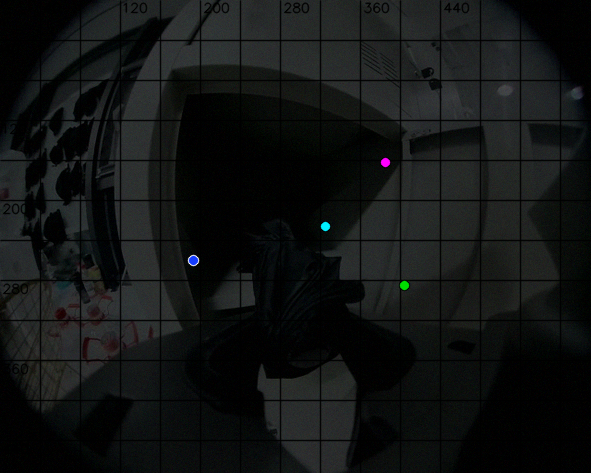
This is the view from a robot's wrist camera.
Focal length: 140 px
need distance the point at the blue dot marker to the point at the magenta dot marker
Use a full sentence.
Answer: The vector from the point at the blue dot marker to the point at the magenta dot marker has a length of 354 millimeters.
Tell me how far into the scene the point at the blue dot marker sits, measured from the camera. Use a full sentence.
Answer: In this image, the depth of the point at the blue dot marker is roughly 210 millimeters.
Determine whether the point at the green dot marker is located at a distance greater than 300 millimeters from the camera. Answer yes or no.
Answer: no
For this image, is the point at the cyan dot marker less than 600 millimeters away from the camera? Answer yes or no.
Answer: yes
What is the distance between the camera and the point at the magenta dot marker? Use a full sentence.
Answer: Looking through the camera, the point at the magenta dot marker is about 176 millimeters away.
